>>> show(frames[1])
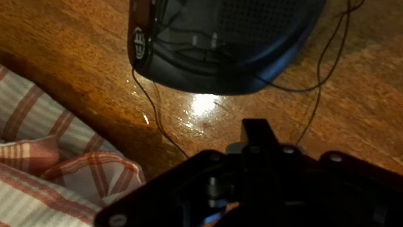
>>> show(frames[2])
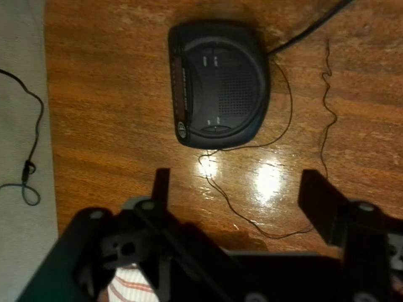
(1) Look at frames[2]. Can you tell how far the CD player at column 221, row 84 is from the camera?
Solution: about 31.2cm
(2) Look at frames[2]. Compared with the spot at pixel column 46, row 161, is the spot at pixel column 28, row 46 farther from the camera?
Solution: no
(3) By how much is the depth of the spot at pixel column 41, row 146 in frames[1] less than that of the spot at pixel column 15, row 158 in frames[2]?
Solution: 117.2cm
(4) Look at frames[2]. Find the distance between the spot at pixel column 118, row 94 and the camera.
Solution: about 37.9cm
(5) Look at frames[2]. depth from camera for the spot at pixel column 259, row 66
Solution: about 30.5cm
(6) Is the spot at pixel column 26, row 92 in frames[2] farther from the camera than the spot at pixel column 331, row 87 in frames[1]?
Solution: yes
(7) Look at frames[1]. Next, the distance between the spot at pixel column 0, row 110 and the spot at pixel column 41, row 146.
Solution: about 4.9cm
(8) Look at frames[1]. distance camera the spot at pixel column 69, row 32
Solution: about 20.2cm
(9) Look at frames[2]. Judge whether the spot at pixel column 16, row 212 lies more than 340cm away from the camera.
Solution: no
